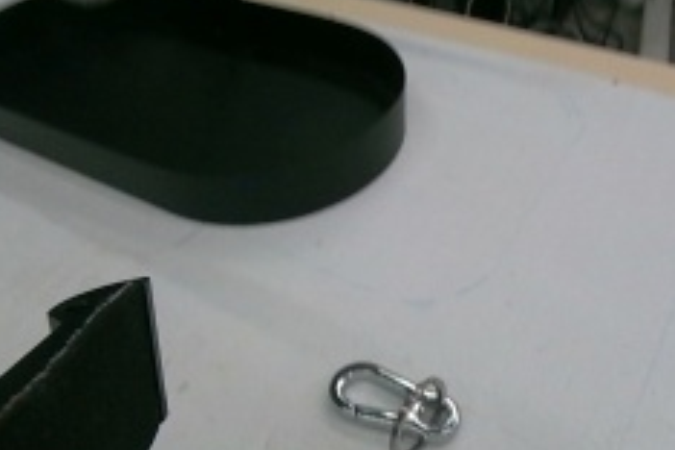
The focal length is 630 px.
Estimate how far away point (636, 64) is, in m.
0.398
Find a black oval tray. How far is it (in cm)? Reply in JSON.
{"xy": [212, 99], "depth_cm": 37.0}
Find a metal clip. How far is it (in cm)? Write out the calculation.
Pixel: (422, 422)
Opposite edges: (354, 363), (443, 442)
Size in pixels = √((443 − 354)² + (442 − 363)²) = 119 px
Real size ≈ 4.3 cm
Depth = focal length × real size / size in pixels = 630 × 4.3 / 119 = 22.8 cm
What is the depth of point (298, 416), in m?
0.225
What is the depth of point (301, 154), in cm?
32.8
